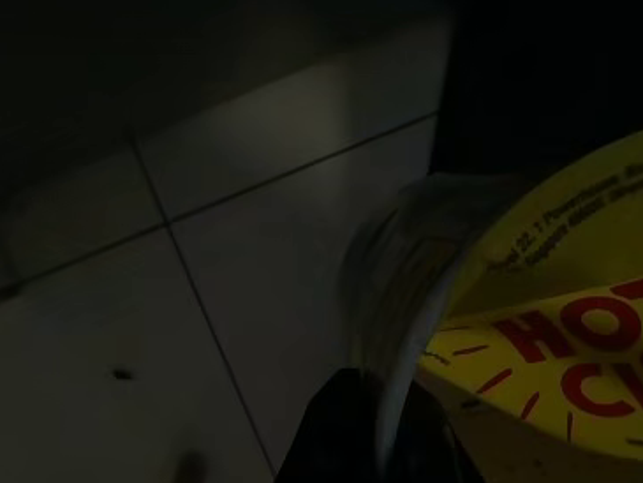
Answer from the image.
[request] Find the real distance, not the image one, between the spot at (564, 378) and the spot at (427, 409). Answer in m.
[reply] About 0.079 metres.
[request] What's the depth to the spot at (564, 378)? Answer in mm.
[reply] I'd estimate 151 millimetres.
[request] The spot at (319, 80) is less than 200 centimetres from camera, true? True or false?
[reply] true
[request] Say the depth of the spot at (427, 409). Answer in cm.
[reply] Approximately 8.4 centimetres.
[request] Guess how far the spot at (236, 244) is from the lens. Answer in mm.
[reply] About 698 millimetres from the camera.
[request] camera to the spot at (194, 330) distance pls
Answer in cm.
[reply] The camera is 71.5 centimetres from the spot at (194, 330).
